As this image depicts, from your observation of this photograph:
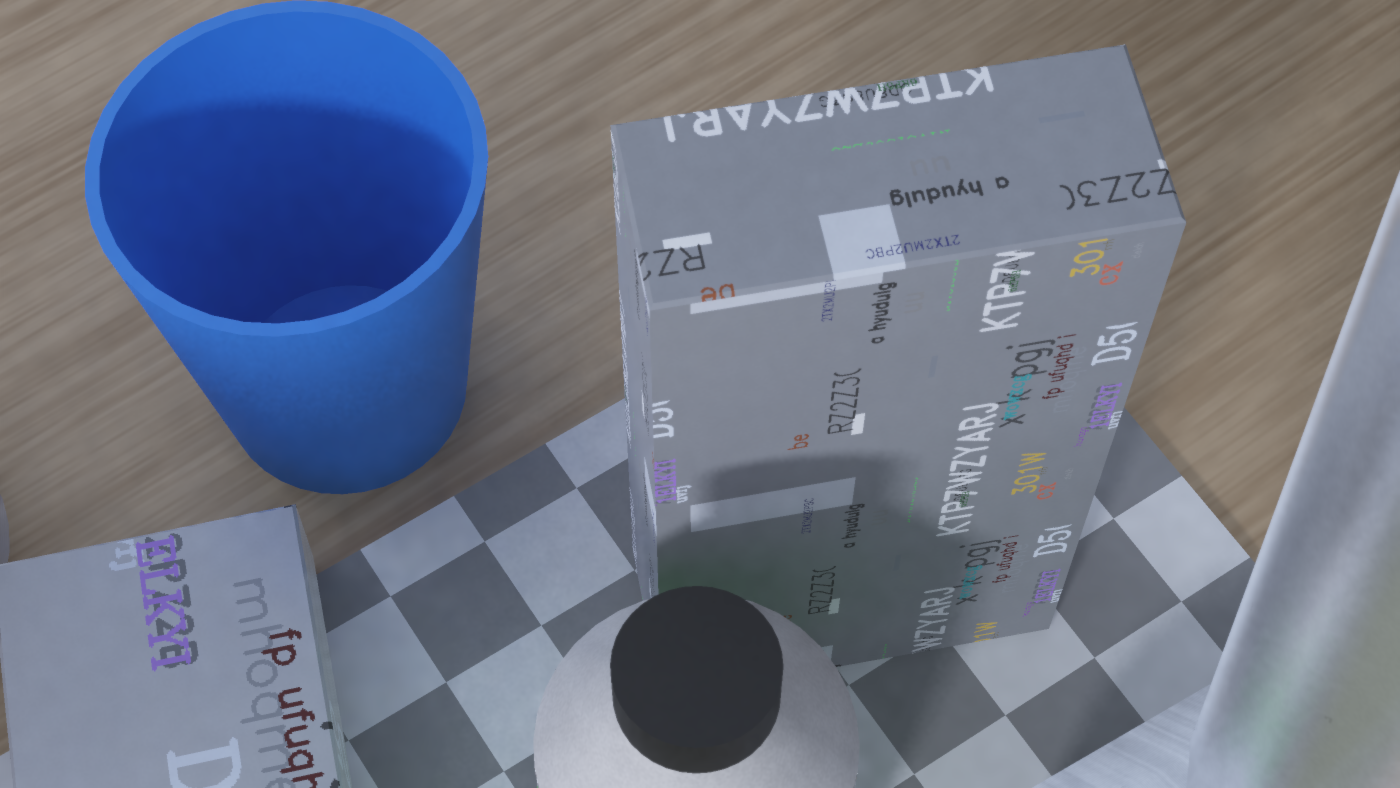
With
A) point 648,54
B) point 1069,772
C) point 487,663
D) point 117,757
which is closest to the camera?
point 1069,772

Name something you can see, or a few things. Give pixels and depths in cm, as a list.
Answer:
- box [887,342]: 41.6 cm
- cup [303,223]: 57.3 cm

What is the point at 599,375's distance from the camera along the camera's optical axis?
58.7 cm

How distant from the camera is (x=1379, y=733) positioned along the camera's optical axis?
296mm

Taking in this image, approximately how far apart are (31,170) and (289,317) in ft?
0.276

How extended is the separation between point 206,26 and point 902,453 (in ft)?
0.593

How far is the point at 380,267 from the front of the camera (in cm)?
58.7

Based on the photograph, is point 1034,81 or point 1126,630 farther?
point 1126,630

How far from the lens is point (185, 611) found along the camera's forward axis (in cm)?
52.2

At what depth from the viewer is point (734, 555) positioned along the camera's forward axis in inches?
18.99

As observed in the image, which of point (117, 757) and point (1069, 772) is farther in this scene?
point (117, 757)

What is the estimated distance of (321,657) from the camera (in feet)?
1.702

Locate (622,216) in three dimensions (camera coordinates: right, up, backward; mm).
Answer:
(-13, 31, -415)

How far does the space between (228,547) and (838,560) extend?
0.451 feet

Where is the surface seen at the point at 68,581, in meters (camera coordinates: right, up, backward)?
(-0.139, -0.041, -0.526)

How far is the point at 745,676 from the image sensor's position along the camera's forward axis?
1.356ft

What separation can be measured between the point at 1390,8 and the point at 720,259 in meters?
0.317

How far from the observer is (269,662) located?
1.696 feet
